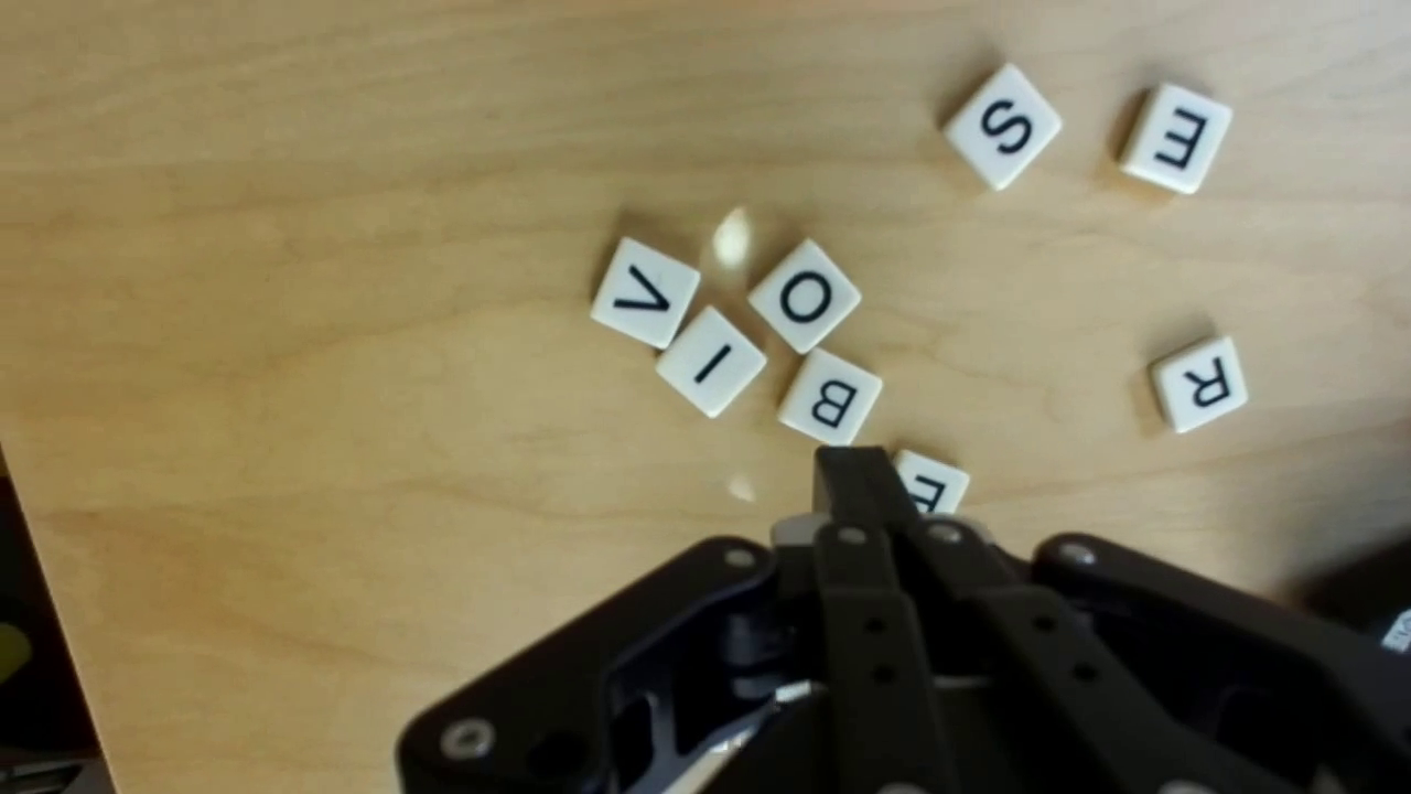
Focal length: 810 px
Sweeping your eyes across the image from left to right, which do you reach first, the black letter @ (1001, 106) or the small white tile @ (648, 282)?
the small white tile
If the camera were pointing due south, would the small white tile @ (648, 282) be east or west of the black letter @ (1001, 106)?
east
If rows were numbered upward starting from the bottom edge, which of the small white tile @ (648, 282) or the black letter @ (1001, 106) would be in a lower-numbered row?
the small white tile
